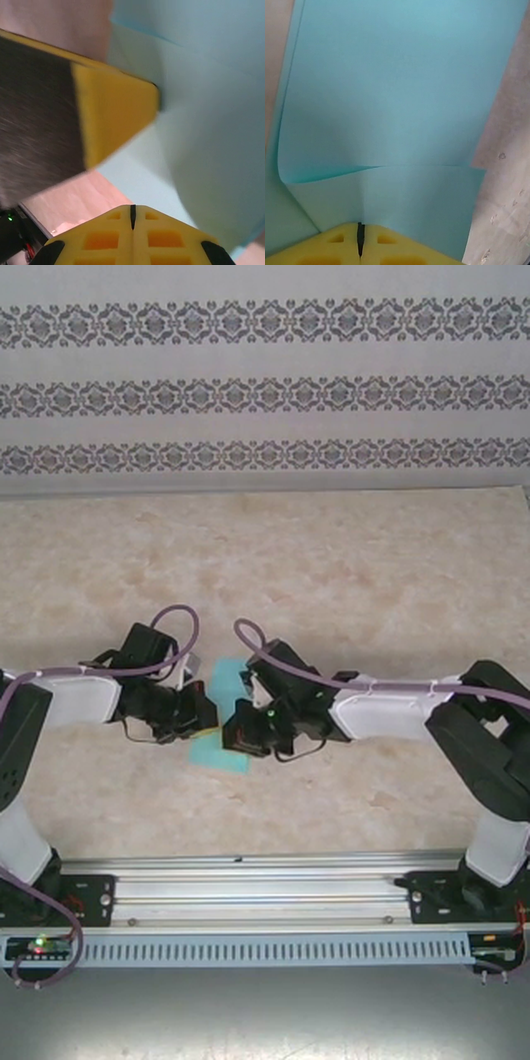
- Would the sheet at pixel <401, 60> remain out ahead of the end effector after it moves 3.4 cm forward?
1. No
2. Yes
- 1.
- Gripper needs to face the sheet at pixel <401, 60>. What's the shift across and up/down?
1. 1.1 cm right and 5.3 cm down
2. 1.1 cm right and 5.3 cm up
- 2.
